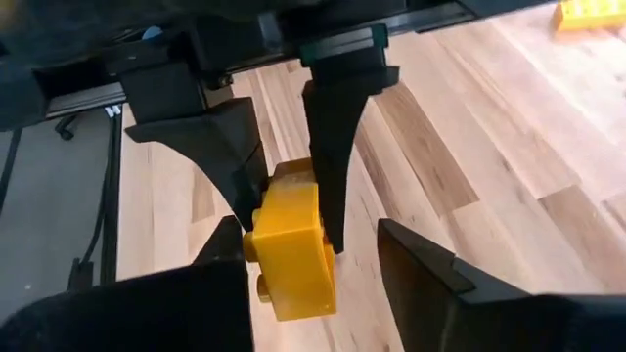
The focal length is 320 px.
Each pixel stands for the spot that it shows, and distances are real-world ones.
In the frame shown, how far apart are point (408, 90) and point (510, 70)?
115 mm

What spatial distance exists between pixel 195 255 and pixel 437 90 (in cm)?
33.9

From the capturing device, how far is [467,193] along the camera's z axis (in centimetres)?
31.1

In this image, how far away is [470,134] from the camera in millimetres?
339

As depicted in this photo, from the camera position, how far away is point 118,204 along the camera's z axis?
41.9 cm

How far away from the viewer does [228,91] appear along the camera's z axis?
0.412 ft

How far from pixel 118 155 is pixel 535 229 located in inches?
20.57

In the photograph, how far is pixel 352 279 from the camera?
0.988 feet

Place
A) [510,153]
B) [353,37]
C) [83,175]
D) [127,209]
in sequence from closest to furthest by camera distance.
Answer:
1. [353,37]
2. [510,153]
3. [127,209]
4. [83,175]

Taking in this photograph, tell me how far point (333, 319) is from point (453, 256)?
241 mm

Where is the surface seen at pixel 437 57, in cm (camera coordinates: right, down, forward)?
(14.9, -15.1, 39.8)

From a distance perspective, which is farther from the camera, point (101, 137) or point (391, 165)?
point (101, 137)

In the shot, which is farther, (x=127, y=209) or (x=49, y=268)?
(x=49, y=268)

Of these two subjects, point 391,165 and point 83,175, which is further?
point 83,175

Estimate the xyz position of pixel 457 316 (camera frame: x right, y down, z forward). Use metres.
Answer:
(0.026, 0.026, 0.060)

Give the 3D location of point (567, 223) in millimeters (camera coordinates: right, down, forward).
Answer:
(219, 41, 277)

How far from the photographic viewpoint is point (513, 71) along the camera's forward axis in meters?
0.36

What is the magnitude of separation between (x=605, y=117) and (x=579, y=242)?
0.14 metres

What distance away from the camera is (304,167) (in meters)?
0.14

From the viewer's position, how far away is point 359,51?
0.321 feet

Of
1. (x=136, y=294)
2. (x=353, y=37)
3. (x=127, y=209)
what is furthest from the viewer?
(x=127, y=209)

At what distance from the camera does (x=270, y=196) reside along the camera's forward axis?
119 mm

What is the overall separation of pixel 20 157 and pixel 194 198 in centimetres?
225.7
